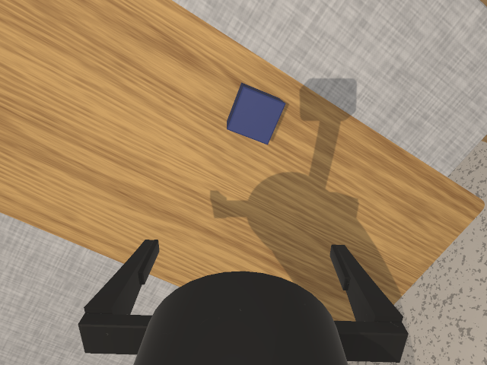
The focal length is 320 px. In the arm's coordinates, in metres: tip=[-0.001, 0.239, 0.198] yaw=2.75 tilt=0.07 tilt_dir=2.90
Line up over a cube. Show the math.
Cube: pixel (255, 113)
Going straight down, the gripper lands at: (236, 168)
Error right in the picture ≈ 0.012 m
Error up in the picture ≈ 0.056 m
Picture right, in the arm's axes = (cos(yaw), sin(yaw)) = (cos(2.75), sin(2.75)) = (-0.924, 0.382)
Picture up, in the arm's axes = (-sin(yaw), cos(yaw)) = (-0.382, -0.924)
Move = error right * picture right + error up * picture up = 0.012 * (-0.924, 0.382) + 0.056 * (-0.382, -0.924) = (-0.032, -0.047) m
Goal = tip + move = (-0.001, 0.239) + (-0.032, -0.047) = (-0.033, 0.192) m
Length of the move = sqrt((-0.032)^2 + (-0.047)^2) = 0.057 m
Lined up before moving (within 0.02 m)? 0.057 >= 0.02, so no
